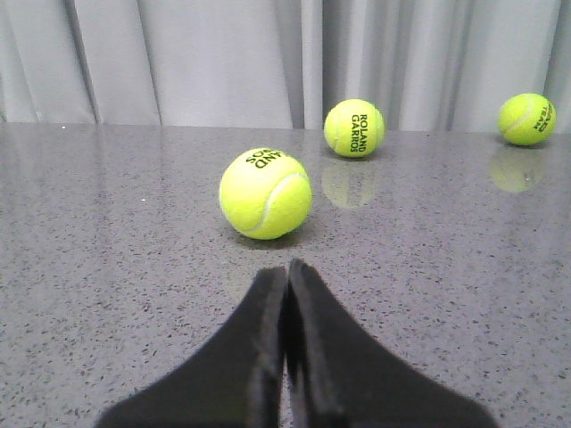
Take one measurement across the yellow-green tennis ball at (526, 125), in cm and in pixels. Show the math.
Actual size ~ 6.3 cm
Edges: (526, 94), (526, 144)
Size in pixels = 144 - 94 = 50 px
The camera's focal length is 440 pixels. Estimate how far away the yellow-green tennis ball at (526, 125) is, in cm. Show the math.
Depth = focal length * actual size / size in pixels = 440 * 6.3 / 50 = 55.4 cm
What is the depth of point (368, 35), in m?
0.606
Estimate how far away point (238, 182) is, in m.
0.305
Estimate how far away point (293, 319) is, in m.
0.103
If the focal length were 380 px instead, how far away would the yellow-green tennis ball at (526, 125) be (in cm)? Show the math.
Depth = focal length * actual size / size in pixels = 380 * 6.3 / 50 = 47.9 cm
